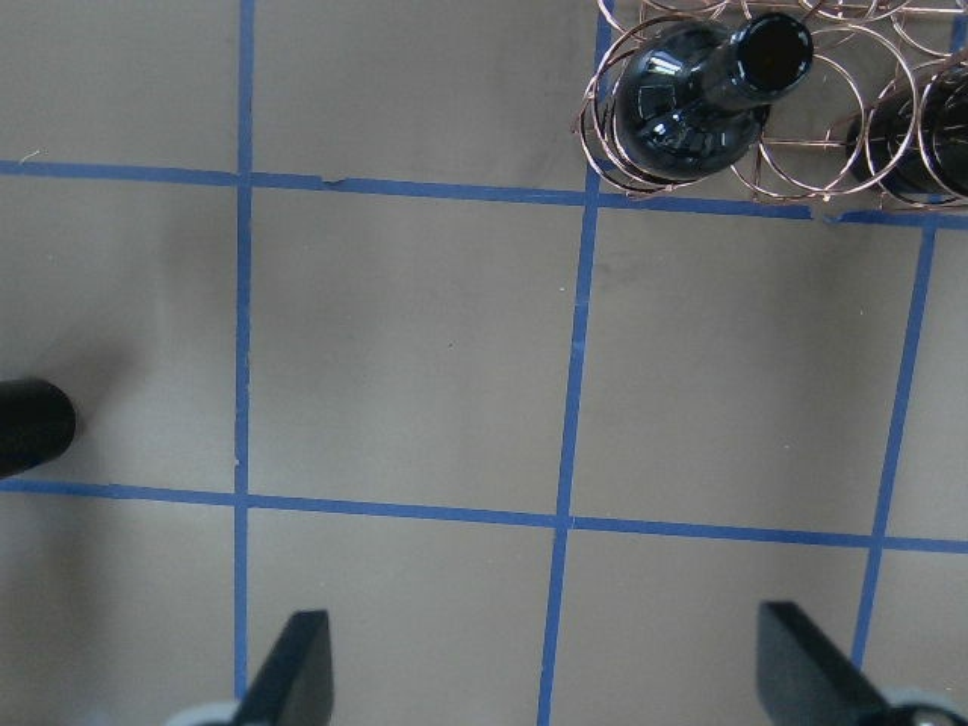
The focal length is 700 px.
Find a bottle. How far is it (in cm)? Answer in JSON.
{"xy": [698, 89], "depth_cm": 28.3}
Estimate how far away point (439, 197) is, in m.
0.493
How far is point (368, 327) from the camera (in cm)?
51.0
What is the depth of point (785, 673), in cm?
13.2
